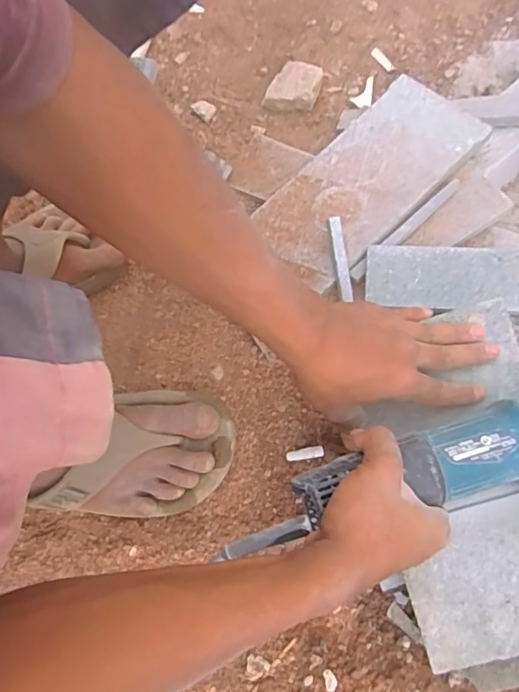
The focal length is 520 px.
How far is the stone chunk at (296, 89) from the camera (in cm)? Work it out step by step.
Endpoints: (267, 87), (321, 87)
True span: about 6.8 cm
Span in the image = 321 - 267 = 54 px
Distance = focal length * true span / span in the image = 520 * 6.8 / 54 = 65.5 cm
